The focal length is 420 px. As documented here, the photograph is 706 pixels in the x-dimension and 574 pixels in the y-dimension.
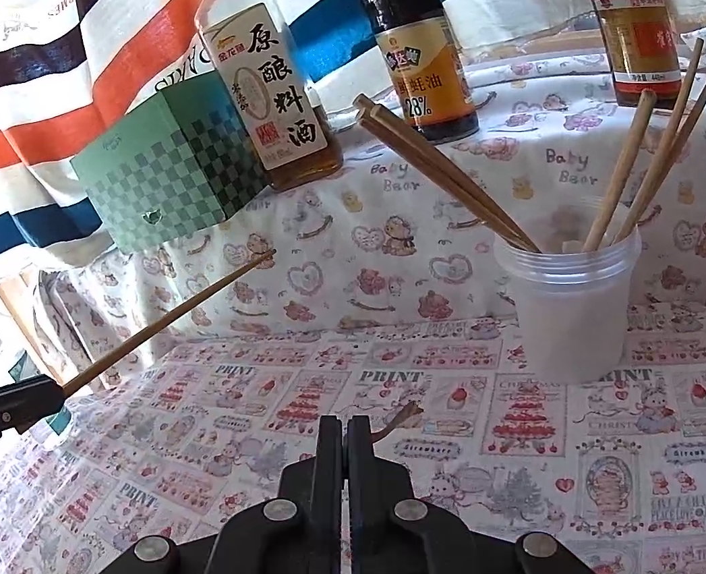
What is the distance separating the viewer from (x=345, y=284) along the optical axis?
0.372m

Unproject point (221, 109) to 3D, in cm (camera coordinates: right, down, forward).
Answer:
(-12.1, -16.8, 35.0)

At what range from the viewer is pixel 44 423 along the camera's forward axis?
0.405 meters

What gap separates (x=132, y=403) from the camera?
0.420 m

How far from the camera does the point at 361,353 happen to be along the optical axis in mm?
366

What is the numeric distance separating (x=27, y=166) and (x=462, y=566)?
619 millimetres

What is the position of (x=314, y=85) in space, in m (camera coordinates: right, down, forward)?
(-0.035, -0.193, 0.360)

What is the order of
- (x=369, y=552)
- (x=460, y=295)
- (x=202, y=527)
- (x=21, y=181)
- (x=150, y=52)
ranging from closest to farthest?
(x=369, y=552) → (x=202, y=527) → (x=460, y=295) → (x=150, y=52) → (x=21, y=181)

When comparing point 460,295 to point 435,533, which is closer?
point 435,533

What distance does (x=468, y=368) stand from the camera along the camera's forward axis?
0.302m

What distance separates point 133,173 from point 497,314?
1.175ft

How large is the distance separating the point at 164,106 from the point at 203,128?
0.043m

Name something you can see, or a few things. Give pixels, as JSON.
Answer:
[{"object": "clear plastic cup", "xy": [572, 304]}]

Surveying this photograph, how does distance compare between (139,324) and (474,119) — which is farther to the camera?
(139,324)

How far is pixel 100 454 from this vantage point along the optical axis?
0.351 meters

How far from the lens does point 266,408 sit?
1.115ft

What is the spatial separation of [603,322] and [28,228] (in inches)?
26.78

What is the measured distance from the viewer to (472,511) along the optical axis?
7.79 inches
